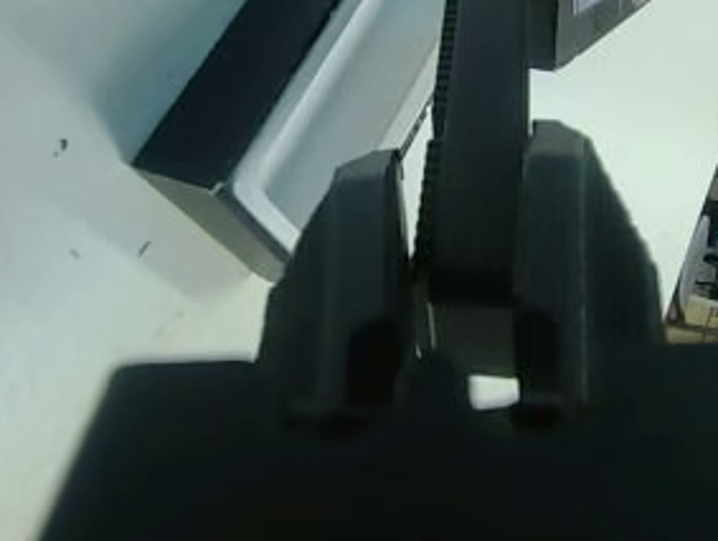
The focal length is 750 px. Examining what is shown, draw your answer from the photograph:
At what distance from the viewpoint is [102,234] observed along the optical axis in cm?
14.7

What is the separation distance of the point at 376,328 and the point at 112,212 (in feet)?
0.272

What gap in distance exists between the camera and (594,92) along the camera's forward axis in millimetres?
359

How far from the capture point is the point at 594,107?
0.365 m

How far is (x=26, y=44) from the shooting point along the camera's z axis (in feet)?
0.404

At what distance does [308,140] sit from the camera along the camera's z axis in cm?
15.3

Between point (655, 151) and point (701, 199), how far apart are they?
227 mm

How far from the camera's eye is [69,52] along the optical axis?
12.9 cm

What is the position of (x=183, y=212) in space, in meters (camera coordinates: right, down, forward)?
(-0.035, -0.012, 0.158)

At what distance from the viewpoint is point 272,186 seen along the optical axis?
14.7 cm

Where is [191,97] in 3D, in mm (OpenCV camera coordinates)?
(-32, -33, 148)

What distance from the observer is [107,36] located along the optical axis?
134 millimetres

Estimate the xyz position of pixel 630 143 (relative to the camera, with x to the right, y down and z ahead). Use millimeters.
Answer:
(163, -76, 433)

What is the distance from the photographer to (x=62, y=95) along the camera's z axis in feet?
0.429

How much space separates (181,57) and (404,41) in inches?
2.06

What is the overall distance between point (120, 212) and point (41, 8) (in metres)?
0.040
